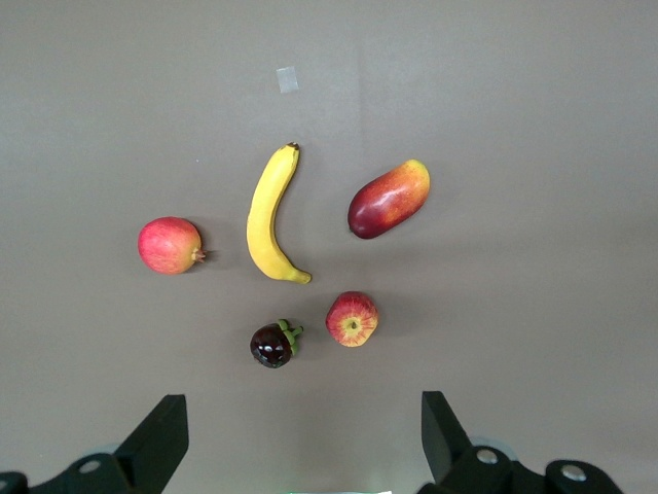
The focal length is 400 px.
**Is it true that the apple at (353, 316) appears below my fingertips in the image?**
No.

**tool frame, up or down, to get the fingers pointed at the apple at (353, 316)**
Move the gripper down.

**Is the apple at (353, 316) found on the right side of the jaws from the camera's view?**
yes

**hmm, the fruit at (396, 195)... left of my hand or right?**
It's right for the fruit at (396, 195).

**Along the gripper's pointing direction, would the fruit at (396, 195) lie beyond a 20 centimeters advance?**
yes

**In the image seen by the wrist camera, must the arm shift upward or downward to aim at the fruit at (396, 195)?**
That's a move up.

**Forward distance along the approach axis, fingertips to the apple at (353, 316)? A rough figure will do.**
Approx. 35 centimeters.

